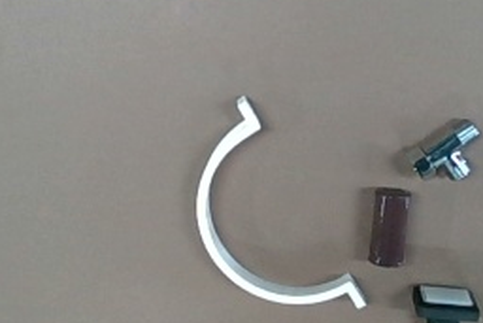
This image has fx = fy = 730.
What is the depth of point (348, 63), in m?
0.592
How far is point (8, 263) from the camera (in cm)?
63.9
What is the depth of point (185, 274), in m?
0.633
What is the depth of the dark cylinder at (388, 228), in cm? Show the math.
Physical size ≈ 6.3 cm
Edges: (385, 265), (393, 188)
Size in pixels = sqrt((393 - 385)^2 + (265 - 188)^2) = 77 px
Depth = focal length * physical size / size in pixels = 730 * 6.3 / 77 = 59.7 cm
